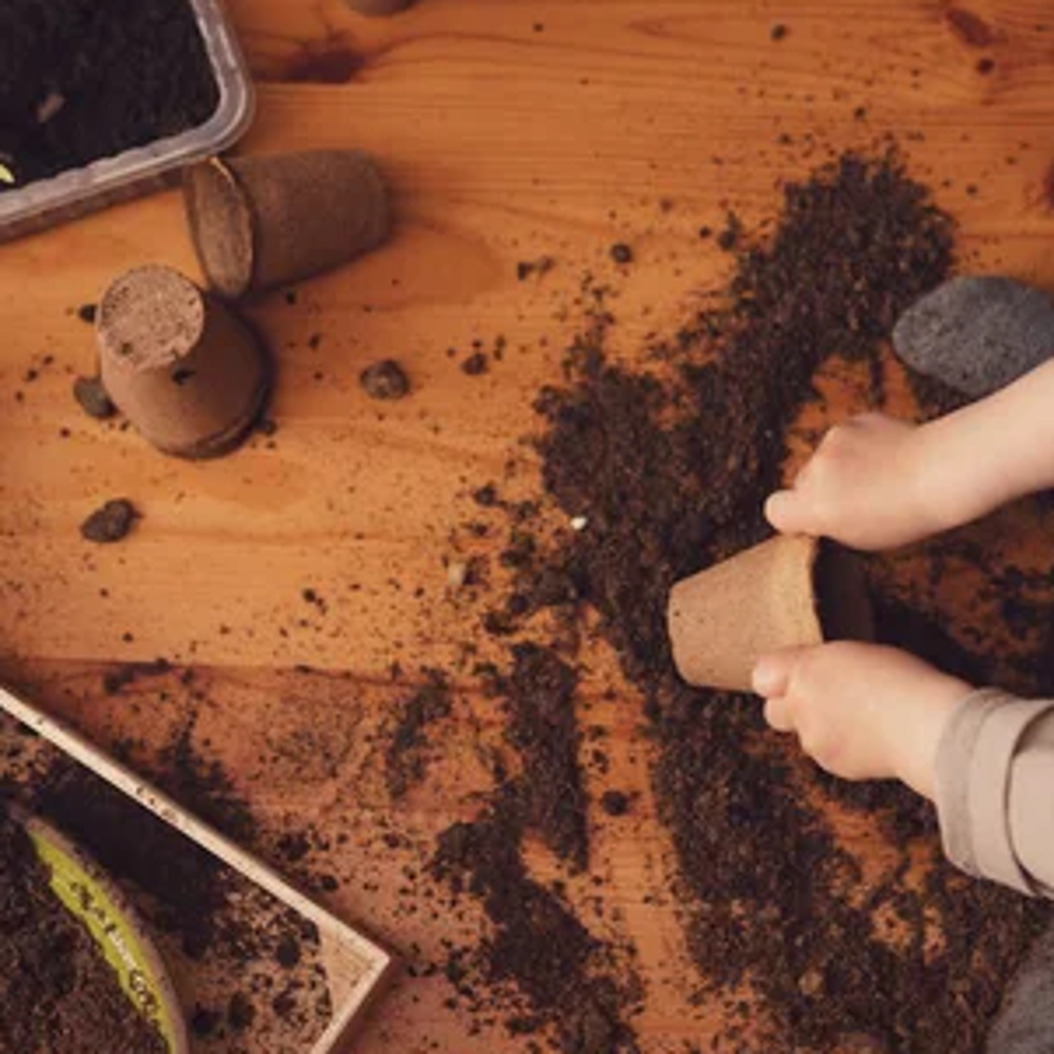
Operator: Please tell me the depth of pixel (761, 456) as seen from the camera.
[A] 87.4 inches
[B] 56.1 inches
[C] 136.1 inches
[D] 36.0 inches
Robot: [D] 36.0 inches
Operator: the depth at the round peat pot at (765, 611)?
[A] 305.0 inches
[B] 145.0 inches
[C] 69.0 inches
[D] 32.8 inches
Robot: [D] 32.8 inches
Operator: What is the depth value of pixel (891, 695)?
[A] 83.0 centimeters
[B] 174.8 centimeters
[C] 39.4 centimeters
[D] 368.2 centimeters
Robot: [A] 83.0 centimeters
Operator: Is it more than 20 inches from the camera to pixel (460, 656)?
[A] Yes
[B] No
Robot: [A] Yes
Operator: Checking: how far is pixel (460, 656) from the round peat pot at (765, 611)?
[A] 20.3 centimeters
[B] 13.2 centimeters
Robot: [B] 13.2 centimeters
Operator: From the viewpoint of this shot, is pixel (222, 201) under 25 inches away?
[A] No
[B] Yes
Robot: [A] No
